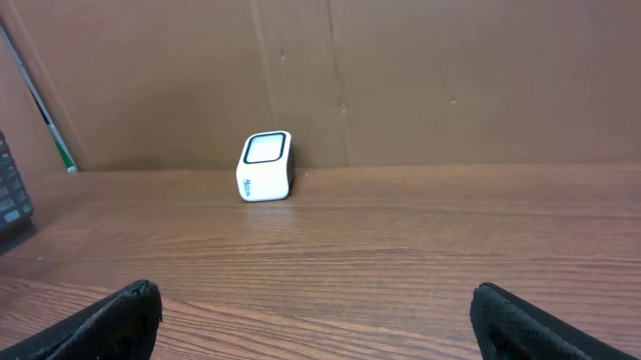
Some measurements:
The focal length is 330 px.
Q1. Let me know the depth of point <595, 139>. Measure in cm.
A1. 50.6 centimetres

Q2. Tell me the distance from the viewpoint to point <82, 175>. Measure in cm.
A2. 86.4 centimetres

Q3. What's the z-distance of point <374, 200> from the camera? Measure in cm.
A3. 51.6 centimetres

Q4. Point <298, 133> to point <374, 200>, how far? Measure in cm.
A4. 23.2 centimetres

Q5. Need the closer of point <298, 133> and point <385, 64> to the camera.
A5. point <385, 64>

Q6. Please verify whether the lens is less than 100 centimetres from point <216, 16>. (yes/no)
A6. yes

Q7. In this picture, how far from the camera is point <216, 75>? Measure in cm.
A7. 66.4 centimetres

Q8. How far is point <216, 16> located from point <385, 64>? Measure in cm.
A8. 33.0 centimetres

